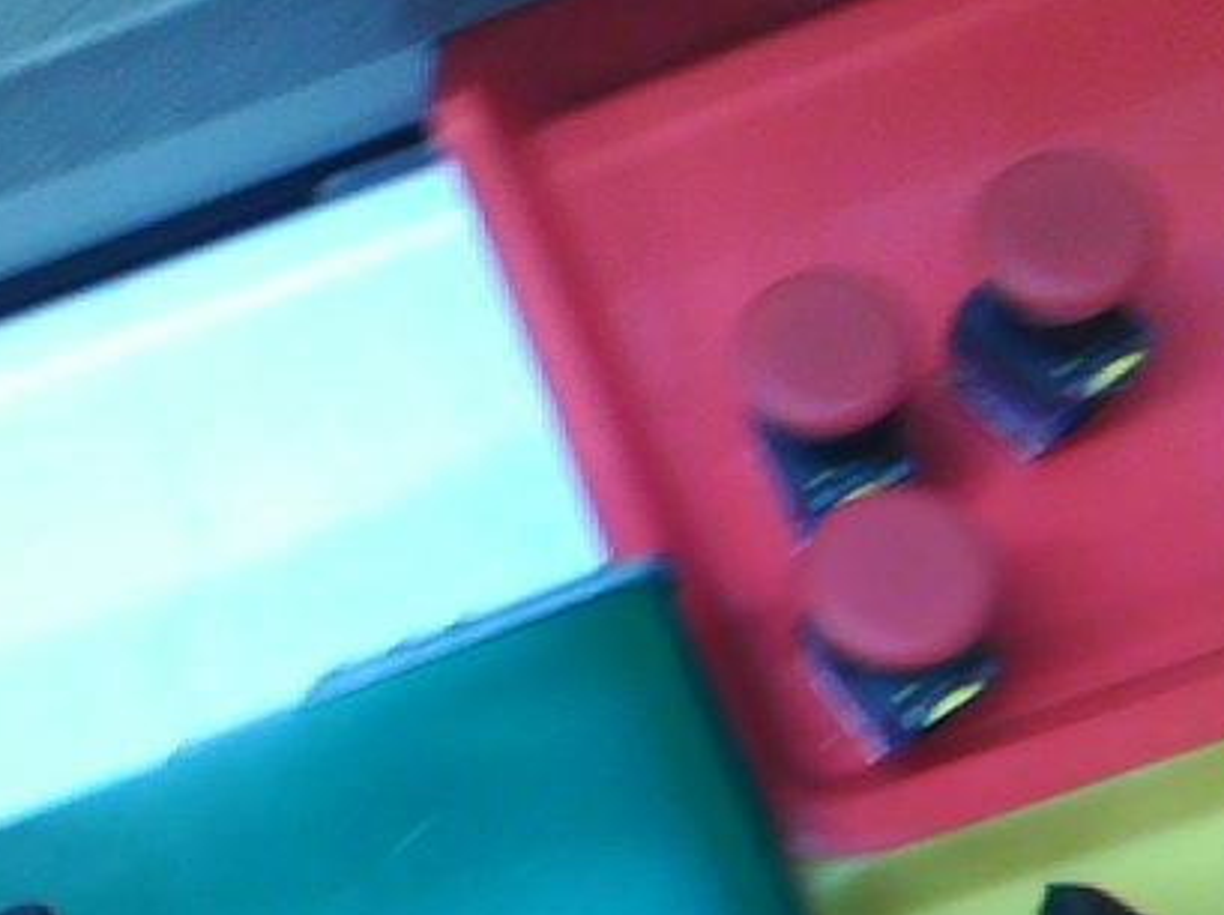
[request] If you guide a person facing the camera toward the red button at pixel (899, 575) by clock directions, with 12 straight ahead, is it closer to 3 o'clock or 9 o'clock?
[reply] 9 o'clock
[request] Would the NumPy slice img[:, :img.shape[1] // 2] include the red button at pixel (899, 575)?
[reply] no
